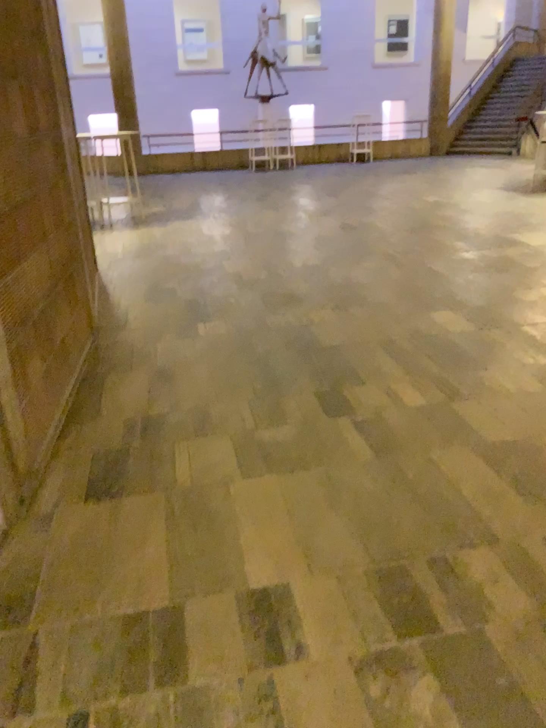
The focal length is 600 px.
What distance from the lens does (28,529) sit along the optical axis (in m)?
2.23

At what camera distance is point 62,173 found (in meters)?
3.73

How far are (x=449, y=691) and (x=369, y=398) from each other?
171cm

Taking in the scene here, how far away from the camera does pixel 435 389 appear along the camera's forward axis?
10.4 feet

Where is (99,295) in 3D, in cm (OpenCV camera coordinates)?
(-141, -49, 491)

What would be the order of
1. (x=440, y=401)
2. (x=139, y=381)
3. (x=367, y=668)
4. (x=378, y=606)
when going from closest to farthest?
1. (x=367, y=668)
2. (x=378, y=606)
3. (x=440, y=401)
4. (x=139, y=381)

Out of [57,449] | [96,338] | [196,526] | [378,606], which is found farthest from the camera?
[96,338]

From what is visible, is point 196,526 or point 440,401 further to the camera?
point 440,401

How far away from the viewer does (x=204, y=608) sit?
6.02ft

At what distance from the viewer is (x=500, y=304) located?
445cm

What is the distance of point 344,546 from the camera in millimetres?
2068

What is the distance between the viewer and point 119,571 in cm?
201

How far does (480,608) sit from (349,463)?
884 mm

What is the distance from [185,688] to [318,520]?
2.60 ft

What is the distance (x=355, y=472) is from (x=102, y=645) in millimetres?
1193

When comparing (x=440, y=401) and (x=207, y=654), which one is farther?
(x=440, y=401)

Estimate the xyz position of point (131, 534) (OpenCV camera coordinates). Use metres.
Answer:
(-0.51, 0.65, 2.19)

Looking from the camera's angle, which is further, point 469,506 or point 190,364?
point 190,364

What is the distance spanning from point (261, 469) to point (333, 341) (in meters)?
1.50

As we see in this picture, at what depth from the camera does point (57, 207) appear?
3.50m

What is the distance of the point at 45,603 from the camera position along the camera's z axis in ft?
6.22

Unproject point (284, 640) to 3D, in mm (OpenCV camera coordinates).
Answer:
(36, 808, 1709)

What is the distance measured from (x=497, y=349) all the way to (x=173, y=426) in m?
2.02
